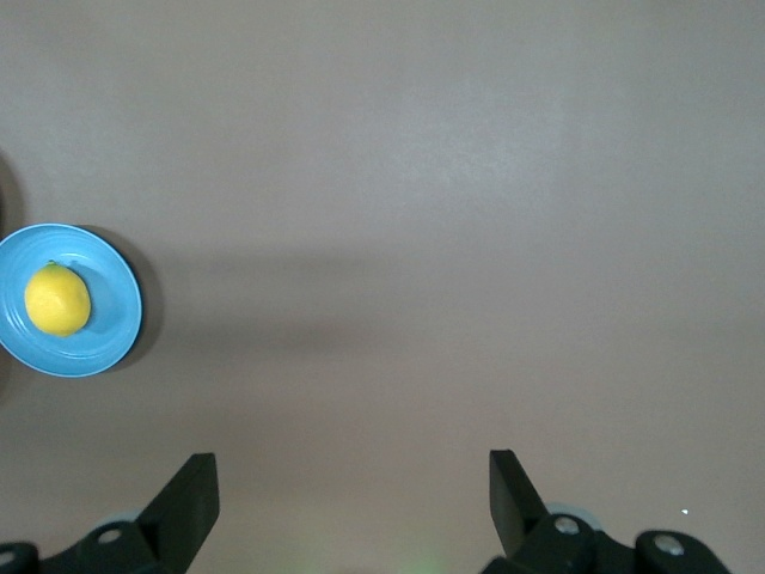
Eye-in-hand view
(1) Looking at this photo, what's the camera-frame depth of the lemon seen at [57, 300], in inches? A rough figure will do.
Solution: 21 in
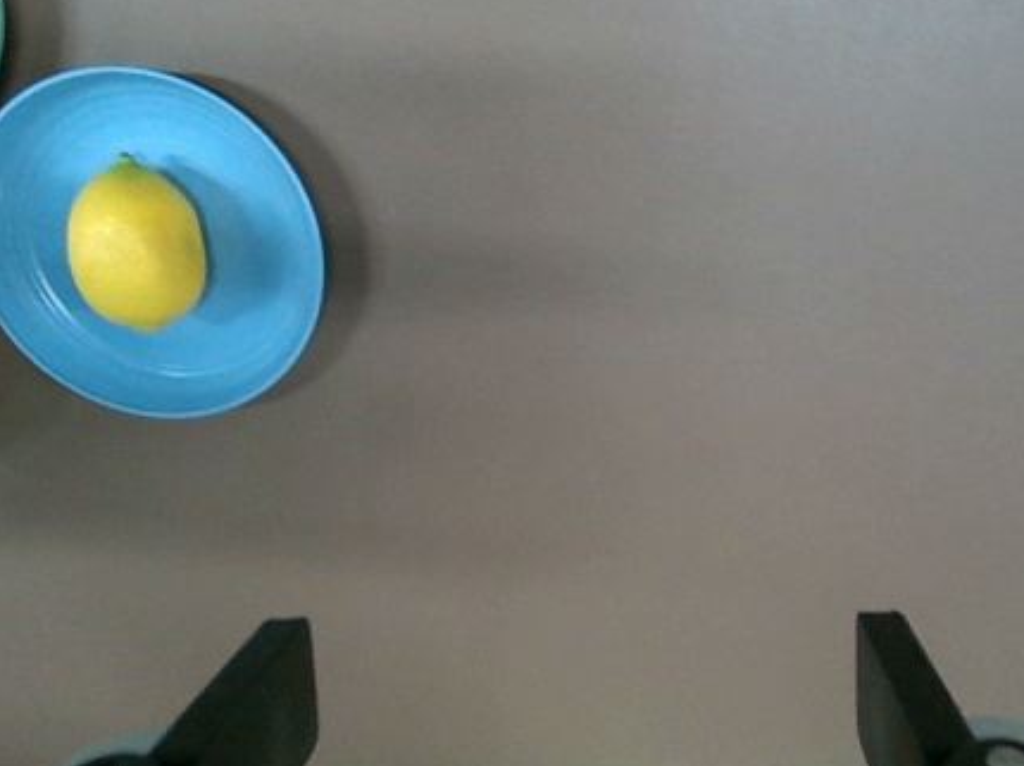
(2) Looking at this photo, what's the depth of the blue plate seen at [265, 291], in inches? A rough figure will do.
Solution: 20 in
